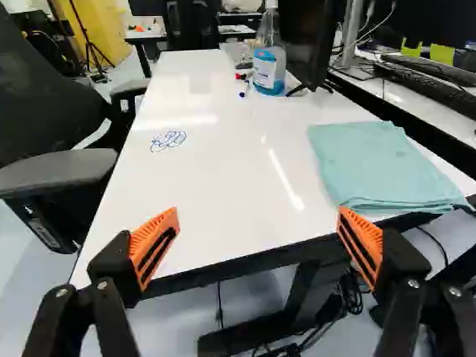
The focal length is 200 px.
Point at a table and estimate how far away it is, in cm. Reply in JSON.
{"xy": [223, 178], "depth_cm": 33.8}
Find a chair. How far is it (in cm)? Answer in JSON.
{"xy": [45, 165], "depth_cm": 35.5}
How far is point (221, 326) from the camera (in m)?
0.772
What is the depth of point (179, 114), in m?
0.522
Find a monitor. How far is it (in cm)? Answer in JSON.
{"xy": [307, 8], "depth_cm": 49.2}
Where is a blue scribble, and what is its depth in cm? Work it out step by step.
Location: (168, 140)
Endpoints: (150, 144), (186, 135)
Span in the image = sqrt((186 - 150)^2 + (144 - 135)^2) = 37 px
True span: about 7.4 cm
Distance = focal length * true span / span in the image = 200 * 7.4 / 37 = 40.0 cm
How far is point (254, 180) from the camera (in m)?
0.334
